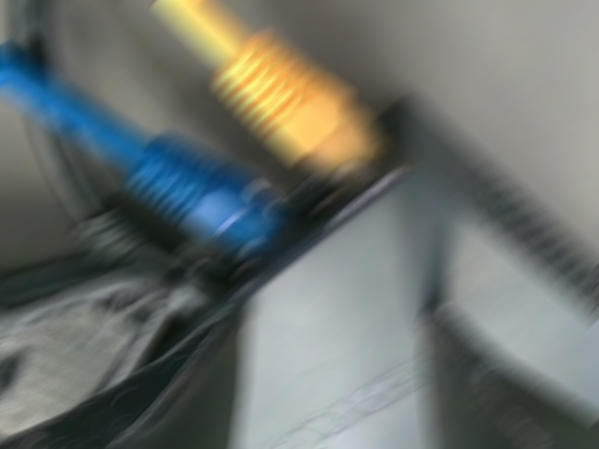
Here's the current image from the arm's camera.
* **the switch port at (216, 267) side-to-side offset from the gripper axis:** 2.8 centimeters left
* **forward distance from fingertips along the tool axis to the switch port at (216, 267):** 1.4 centimeters
